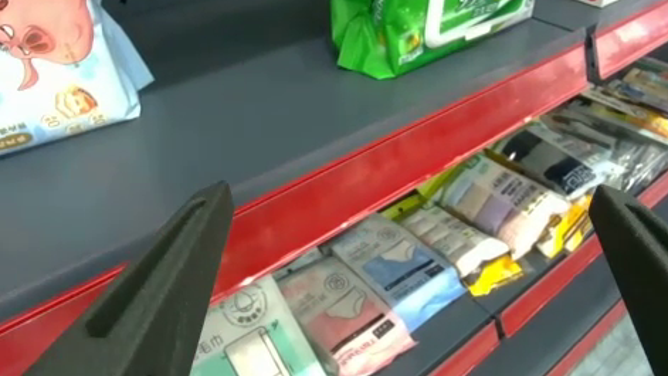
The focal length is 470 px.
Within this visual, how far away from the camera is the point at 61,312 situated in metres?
0.216

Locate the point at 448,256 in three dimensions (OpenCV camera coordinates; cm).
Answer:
(17.8, 10.6, 70.1)

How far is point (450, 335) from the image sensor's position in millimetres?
644

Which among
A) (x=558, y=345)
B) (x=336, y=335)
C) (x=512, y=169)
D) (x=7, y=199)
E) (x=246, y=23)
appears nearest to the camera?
(x=7, y=199)

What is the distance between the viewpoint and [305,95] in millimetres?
332

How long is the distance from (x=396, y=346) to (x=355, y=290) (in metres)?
0.101

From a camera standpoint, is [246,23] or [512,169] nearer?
[246,23]

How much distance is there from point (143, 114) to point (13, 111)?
71 millimetres

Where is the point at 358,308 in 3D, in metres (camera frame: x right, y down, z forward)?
(0.035, 0.169, 0.642)

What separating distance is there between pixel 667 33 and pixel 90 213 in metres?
0.537

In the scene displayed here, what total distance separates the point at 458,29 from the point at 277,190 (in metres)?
0.194

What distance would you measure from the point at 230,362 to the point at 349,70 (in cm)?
36.5

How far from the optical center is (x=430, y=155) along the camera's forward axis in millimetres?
313

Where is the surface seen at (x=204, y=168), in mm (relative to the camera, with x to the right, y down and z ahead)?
(-72, -10, 273)

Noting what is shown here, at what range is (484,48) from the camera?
1.230ft

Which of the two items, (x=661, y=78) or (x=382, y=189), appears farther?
(x=661, y=78)

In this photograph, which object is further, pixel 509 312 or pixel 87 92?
pixel 509 312

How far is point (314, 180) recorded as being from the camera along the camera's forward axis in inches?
10.67

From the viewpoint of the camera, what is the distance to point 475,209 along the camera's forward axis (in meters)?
0.772

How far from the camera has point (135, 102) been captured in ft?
1.089

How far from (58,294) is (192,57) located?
24.2cm

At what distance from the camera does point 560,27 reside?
40.6 cm

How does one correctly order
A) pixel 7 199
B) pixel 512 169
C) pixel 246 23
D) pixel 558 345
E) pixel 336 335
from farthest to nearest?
pixel 558 345 > pixel 512 169 > pixel 336 335 > pixel 246 23 > pixel 7 199
